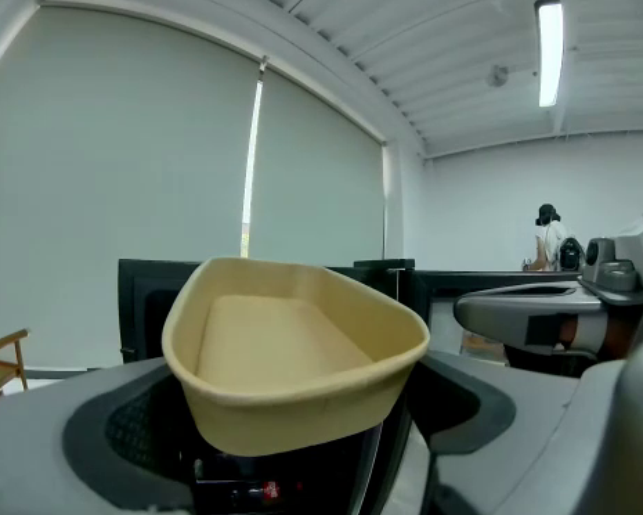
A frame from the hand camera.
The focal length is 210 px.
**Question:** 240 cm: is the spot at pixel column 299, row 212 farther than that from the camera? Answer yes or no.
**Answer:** no

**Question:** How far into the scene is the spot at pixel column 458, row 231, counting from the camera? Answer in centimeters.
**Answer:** about 265.3 cm

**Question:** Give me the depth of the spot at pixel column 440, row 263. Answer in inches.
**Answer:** about 109.9 in

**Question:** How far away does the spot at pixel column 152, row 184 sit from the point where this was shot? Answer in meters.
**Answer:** about 0.791 m

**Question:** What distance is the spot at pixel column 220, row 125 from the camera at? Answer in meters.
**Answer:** about 1.019 m

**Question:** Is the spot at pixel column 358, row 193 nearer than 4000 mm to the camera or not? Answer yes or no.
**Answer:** yes

